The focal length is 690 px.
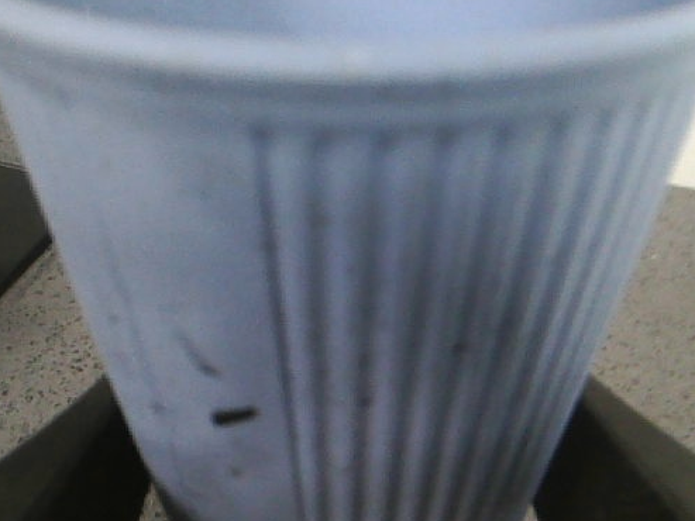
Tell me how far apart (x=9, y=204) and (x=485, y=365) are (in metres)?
0.352

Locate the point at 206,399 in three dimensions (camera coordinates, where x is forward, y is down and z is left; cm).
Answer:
(6.7, 1.3, 1.3)

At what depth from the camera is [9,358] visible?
0.297 metres

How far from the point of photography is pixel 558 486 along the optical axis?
85 mm

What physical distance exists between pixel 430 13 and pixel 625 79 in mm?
56

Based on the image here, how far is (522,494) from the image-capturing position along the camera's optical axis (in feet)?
0.290

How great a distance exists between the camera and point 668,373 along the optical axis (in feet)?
0.969

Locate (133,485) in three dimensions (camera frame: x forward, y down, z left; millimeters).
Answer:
(79, 25, 24)

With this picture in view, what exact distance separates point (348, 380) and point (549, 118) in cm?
2.8

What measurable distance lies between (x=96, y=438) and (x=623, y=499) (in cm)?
6.2

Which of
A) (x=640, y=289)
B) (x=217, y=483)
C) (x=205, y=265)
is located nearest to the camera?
(x=205, y=265)

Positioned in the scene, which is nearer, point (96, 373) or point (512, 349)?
point (512, 349)

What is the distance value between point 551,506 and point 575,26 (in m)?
0.060

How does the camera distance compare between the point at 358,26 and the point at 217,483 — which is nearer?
the point at 217,483

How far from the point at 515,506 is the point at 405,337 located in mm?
43

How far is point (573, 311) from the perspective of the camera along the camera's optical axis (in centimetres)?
6.3

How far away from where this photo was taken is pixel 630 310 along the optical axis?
32.1cm

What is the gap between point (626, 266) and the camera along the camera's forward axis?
69 millimetres

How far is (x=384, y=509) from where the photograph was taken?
0.074 meters

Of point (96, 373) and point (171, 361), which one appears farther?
point (96, 373)

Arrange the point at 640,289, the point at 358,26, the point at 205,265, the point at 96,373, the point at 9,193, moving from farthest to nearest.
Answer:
the point at 9,193
the point at 640,289
the point at 96,373
the point at 358,26
the point at 205,265

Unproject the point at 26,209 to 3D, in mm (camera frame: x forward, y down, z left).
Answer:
(356, -27, 165)

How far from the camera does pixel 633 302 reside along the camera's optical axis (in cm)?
32.5
